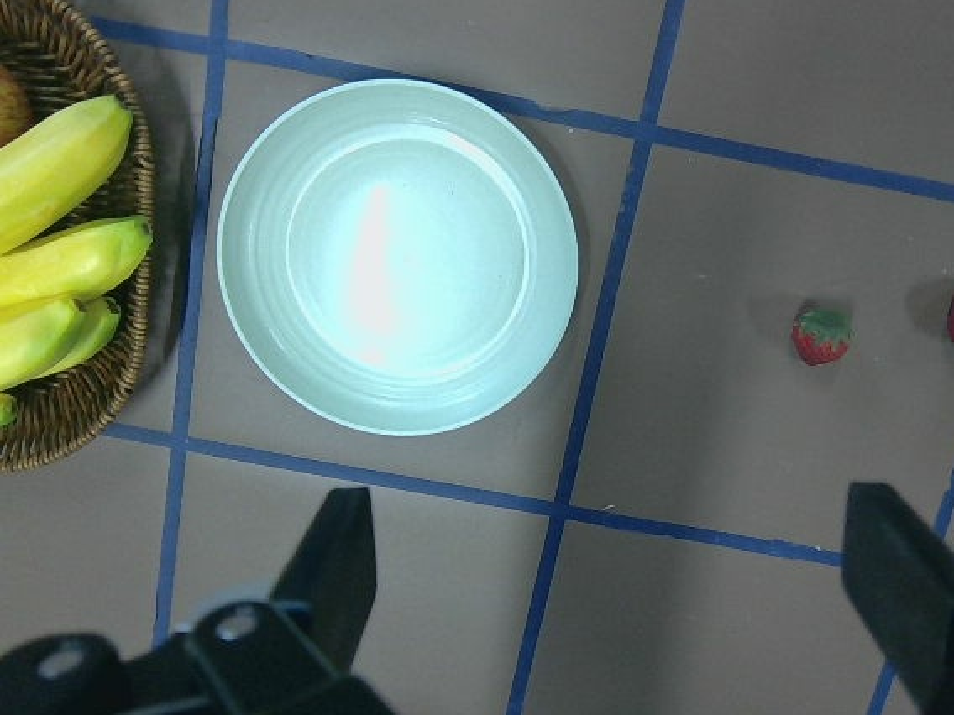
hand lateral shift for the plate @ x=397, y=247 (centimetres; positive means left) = 10.5
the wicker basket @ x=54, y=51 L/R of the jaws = left
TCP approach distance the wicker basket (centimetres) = 28.0
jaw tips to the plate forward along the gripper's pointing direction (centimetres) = 29.2
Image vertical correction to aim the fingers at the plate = up
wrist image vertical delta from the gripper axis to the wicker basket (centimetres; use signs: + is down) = -12.2
